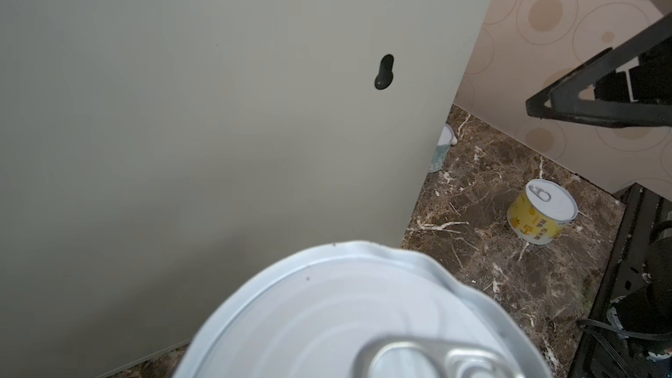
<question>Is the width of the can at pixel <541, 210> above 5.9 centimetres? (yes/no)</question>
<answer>yes</answer>
